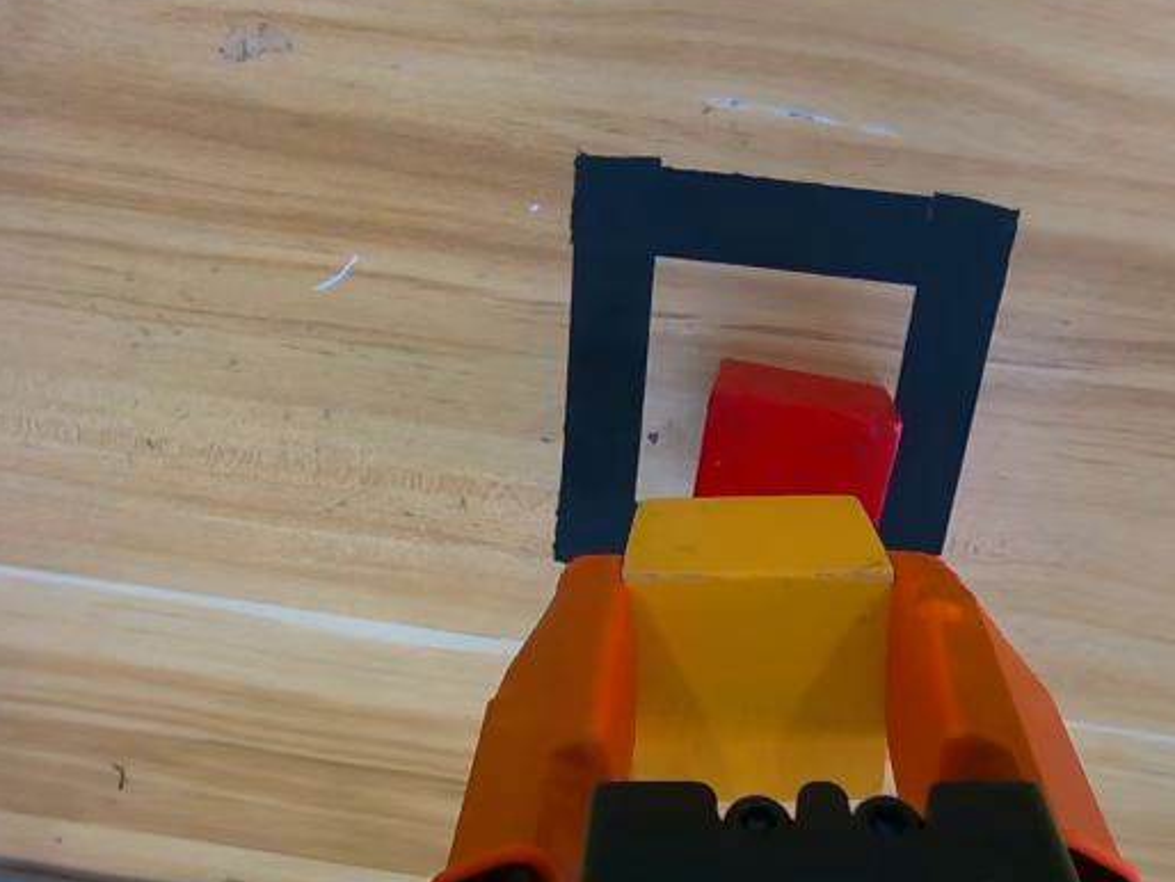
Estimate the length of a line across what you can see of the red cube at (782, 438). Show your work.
Physical size ≈ 4.1 cm
Opposite edges: (704, 425), (898, 457)
Apparent size = √((898 − 704)² + (457 − 425)²) = 197 px
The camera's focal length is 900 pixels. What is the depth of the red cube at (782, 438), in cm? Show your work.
Depth = focal length × physical size / apparent size = 900 × 4.1 / 197 = 18.7 cm
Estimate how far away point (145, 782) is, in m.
0.285
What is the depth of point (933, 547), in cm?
23.5
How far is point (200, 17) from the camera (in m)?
0.203
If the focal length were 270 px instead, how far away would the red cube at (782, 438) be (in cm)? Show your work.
Depth = focal length × physical size / apparent size = 270 × 4.1 / 197 = 5.6 cm
